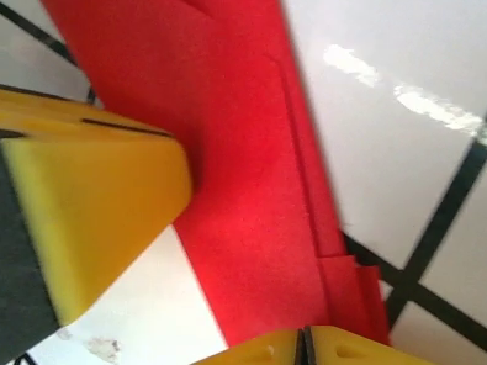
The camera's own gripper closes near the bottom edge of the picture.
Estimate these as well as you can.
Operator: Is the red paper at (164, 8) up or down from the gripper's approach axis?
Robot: up
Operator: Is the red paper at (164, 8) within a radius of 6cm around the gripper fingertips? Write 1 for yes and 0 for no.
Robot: 0
